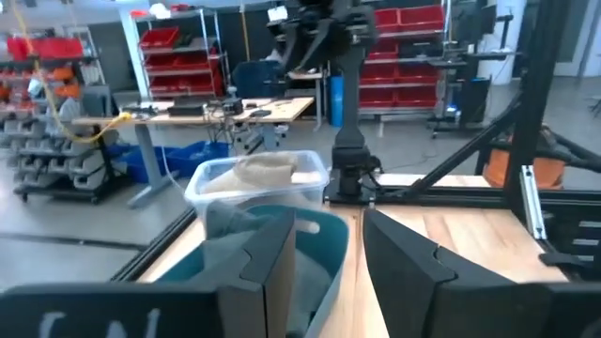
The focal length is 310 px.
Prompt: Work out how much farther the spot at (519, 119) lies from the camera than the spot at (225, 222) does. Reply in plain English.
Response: The difference in camera distance, the spot at (519, 119) minus the spot at (225, 222), is 18.8 cm.

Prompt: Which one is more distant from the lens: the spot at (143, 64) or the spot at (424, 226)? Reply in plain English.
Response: In terms of distance to the camera, between the spot at (143, 64) and the spot at (424, 226) the larger belongs to the spot at (143, 64).

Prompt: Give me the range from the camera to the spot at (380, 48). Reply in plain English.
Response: From the lens, the spot at (380, 48) is about 414.0 cm away.

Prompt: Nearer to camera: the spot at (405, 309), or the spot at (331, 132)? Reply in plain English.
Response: Of the spot at (405, 309) and the spot at (331, 132), the lower depth value goes to the spot at (405, 309).

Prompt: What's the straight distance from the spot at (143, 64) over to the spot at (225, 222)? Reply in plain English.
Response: Going straight from the spot at (143, 64) to the spot at (225, 222) covers 512.0 cm.

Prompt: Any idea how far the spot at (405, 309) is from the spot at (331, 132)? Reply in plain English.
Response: Taking depth into account, the spot at (405, 309) and the spot at (331, 132) are 402.2 cm apart.

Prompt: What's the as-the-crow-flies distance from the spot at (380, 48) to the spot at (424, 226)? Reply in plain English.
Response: The spot at (380, 48) and the spot at (424, 226) are 401.6 cm apart.

